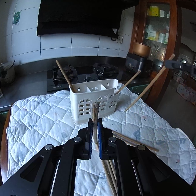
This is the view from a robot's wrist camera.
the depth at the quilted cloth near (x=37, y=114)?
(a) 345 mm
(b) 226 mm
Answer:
a
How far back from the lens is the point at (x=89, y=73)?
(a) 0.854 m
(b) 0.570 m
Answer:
a
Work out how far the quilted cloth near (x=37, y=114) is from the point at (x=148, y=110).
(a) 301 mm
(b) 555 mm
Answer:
b
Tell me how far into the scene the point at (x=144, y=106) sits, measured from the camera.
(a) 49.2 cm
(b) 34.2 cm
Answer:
a
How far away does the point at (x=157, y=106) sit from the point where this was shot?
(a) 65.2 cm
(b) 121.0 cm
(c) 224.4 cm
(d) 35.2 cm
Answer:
b
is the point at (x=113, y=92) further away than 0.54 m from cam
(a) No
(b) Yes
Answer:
a
